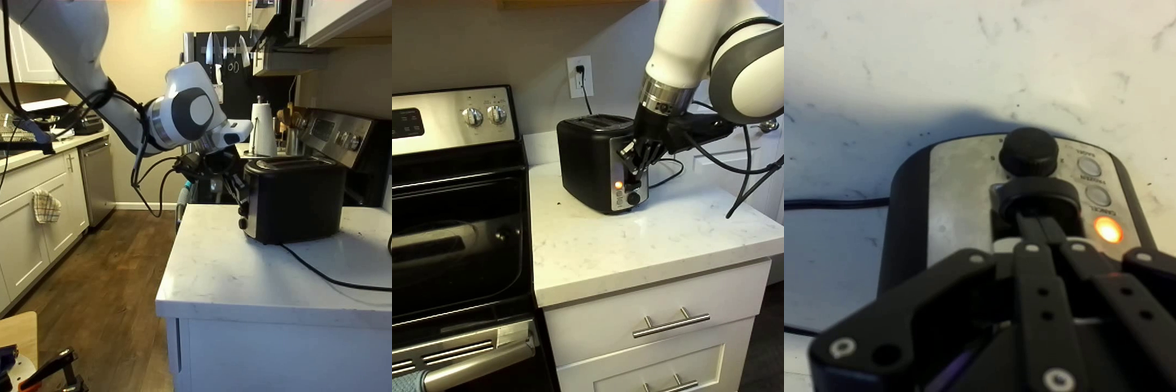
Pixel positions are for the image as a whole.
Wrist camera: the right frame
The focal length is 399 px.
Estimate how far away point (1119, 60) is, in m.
0.206
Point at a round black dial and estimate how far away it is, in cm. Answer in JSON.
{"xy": [1029, 151], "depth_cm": 19.0}
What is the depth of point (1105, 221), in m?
0.187
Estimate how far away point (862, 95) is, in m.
0.220
